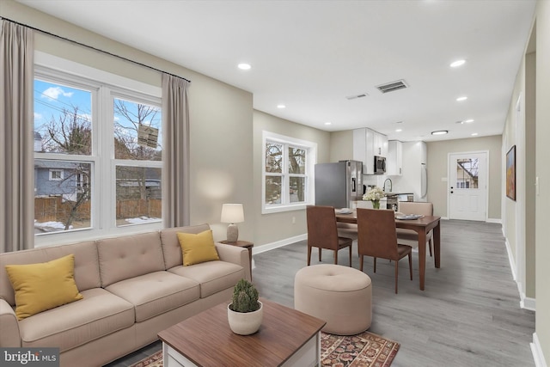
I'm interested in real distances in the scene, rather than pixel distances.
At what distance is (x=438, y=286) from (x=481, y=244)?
3.03m

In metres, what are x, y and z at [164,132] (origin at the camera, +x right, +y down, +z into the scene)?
(-1.22, -0.56, 3.15)

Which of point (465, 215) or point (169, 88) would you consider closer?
point (169, 88)

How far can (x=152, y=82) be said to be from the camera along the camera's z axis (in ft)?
10.2

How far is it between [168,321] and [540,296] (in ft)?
8.72

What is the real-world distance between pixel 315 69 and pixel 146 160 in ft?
7.31

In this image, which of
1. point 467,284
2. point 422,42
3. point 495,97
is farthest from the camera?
point 495,97

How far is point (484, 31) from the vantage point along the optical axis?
8.37 ft

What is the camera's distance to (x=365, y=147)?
22.4 feet

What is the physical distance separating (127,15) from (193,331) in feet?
8.19

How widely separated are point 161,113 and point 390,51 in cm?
259

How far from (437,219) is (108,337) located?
3.88 meters

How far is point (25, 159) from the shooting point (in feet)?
7.24

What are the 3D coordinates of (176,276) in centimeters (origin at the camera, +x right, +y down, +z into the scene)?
(-89, 84, 258)

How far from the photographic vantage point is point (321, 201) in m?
6.56

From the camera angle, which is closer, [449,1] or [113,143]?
[449,1]

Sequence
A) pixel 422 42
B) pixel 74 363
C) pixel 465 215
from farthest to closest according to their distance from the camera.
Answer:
pixel 465 215
pixel 422 42
pixel 74 363

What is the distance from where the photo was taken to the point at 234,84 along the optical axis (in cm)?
395

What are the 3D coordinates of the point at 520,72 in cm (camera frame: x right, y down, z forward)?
(281, -127, 325)

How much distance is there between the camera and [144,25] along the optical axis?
253 centimetres

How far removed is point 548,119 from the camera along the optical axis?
1680 millimetres

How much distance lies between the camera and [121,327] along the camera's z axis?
1.97 metres

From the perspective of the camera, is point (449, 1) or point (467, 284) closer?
point (449, 1)
